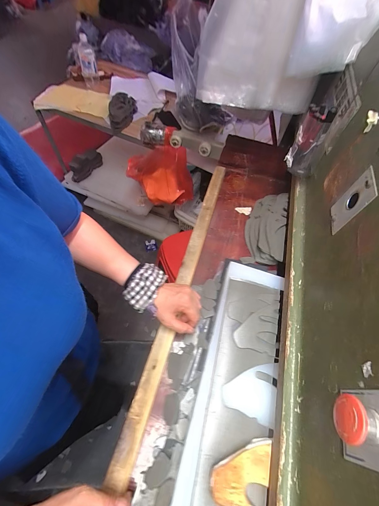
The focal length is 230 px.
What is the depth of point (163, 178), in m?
0.979
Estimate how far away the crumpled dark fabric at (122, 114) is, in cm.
107.6
